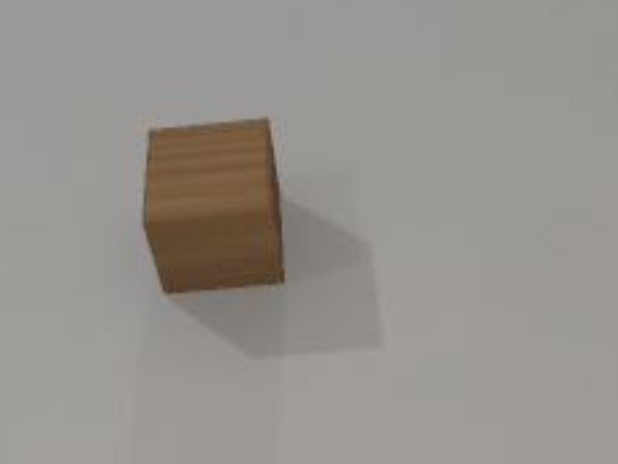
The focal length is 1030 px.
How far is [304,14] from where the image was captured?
44.3cm

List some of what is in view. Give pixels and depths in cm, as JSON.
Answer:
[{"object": "cube", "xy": [212, 207], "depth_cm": 32.2}]

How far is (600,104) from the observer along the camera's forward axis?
0.394 m

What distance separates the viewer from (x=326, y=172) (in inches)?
15.09

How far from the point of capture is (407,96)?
0.405 metres

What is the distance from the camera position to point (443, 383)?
1.061 ft

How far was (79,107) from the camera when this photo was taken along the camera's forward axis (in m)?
0.417
